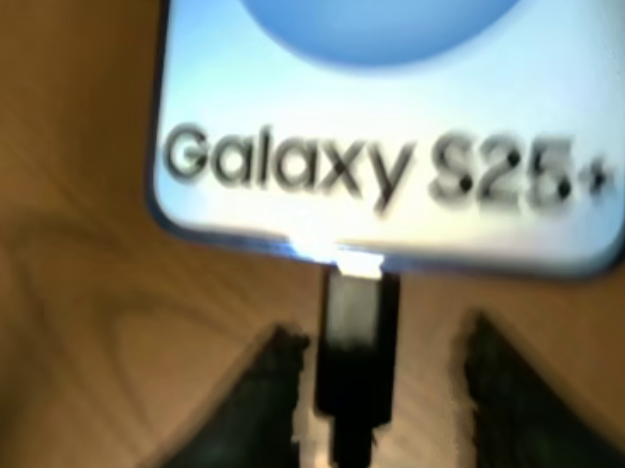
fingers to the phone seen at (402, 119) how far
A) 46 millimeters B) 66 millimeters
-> A)
